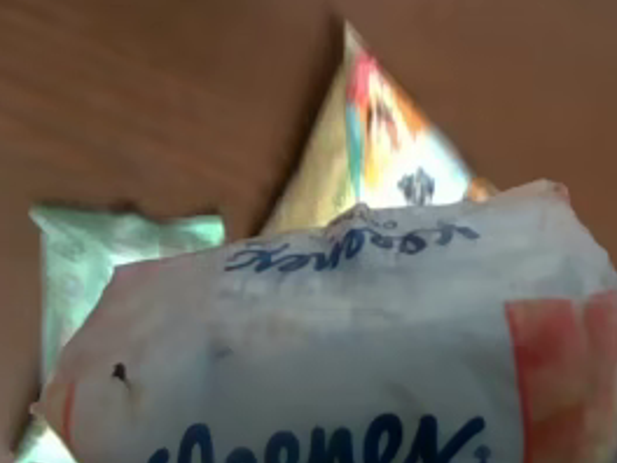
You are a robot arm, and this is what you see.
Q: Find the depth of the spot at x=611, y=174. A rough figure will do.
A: The depth is 0.51 meters.
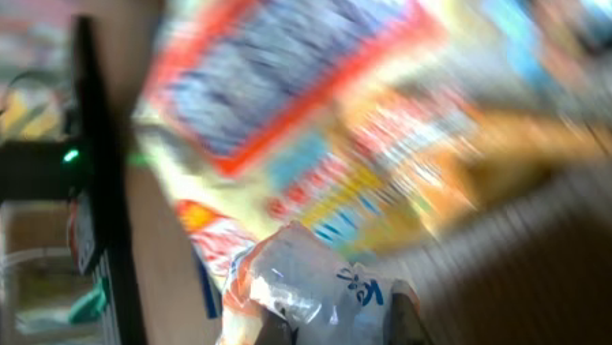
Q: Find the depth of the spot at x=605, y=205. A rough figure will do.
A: The depth is 0.10 meters.
